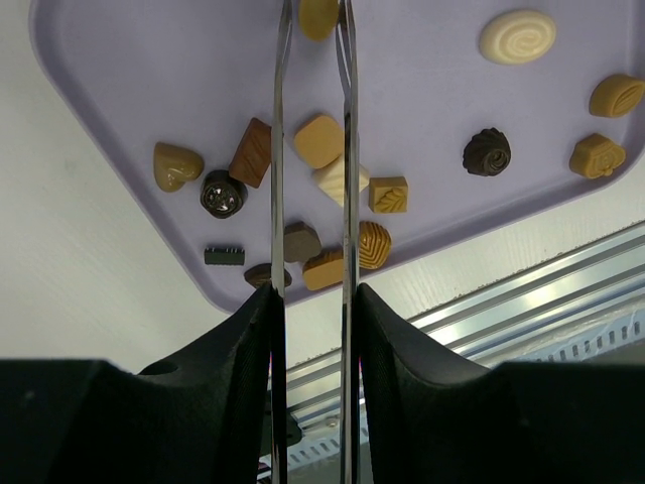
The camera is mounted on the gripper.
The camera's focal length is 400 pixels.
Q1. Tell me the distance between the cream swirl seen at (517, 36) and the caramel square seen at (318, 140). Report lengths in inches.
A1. Approx. 4.6 inches

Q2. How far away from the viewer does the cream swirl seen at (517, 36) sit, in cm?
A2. Approx. 20.5 centimeters

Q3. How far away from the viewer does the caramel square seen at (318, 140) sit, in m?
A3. Approx. 0.225 meters

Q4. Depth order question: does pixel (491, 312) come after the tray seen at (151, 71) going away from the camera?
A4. Yes

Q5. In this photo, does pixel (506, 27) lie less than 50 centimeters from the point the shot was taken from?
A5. Yes

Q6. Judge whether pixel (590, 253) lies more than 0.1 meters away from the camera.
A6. Yes

